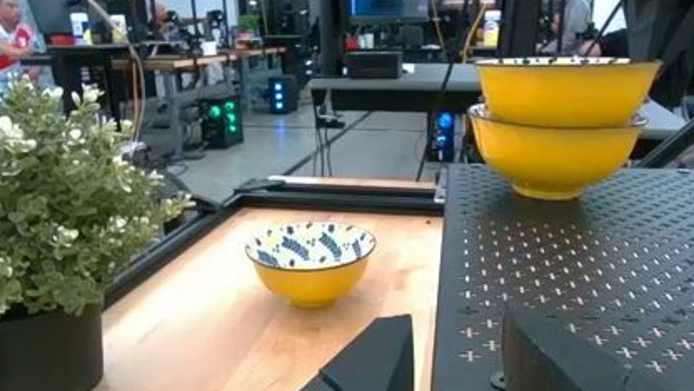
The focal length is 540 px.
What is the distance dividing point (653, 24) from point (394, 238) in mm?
388

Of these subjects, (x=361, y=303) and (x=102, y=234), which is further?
(x=361, y=303)

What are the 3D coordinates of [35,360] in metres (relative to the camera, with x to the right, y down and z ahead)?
(-0.202, 0.108, 0.366)

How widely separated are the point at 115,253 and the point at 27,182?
0.199 feet

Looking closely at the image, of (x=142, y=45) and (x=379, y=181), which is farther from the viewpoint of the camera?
(x=142, y=45)

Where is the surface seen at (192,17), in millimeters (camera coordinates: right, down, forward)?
(-1105, -1284, 4127)

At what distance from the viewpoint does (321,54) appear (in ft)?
3.615

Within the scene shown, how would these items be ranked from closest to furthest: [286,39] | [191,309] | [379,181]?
[191,309] → [379,181] → [286,39]

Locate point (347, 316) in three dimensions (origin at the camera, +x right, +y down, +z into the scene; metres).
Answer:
(0.002, 0.110, 0.489)

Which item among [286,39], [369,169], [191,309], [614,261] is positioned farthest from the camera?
[286,39]

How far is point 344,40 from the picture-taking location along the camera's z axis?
1087 mm

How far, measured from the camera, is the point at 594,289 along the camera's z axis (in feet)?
0.777

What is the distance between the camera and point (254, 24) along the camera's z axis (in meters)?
4.613

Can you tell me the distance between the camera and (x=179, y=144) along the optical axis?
3.777 m

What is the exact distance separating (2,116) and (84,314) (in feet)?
0.457

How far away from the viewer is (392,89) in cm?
107.6

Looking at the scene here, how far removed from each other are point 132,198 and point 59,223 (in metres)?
0.041

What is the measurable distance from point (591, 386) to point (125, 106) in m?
3.916

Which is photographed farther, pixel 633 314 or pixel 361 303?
pixel 361 303

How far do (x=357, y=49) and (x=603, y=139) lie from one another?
820 mm

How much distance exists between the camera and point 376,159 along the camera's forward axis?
3348 mm

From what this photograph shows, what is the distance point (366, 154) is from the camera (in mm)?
3456

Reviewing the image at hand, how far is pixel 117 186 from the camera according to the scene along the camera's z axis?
1.081ft
